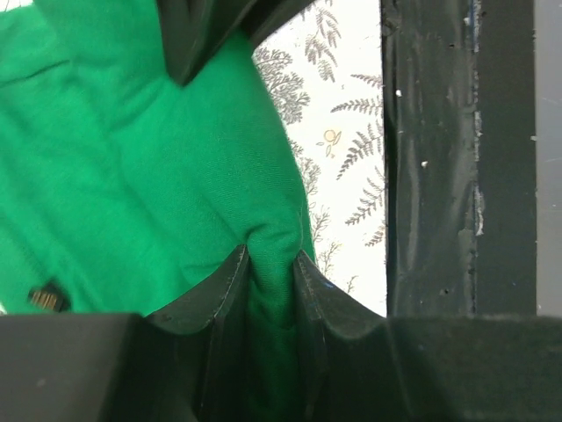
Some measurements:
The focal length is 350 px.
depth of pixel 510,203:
0.252 metres
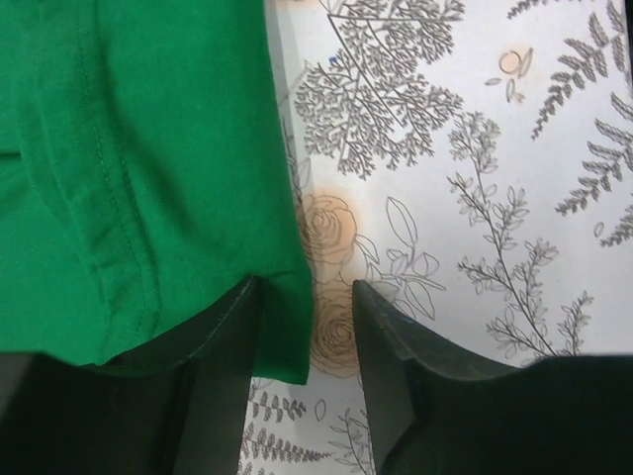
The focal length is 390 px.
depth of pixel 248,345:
0.110 metres
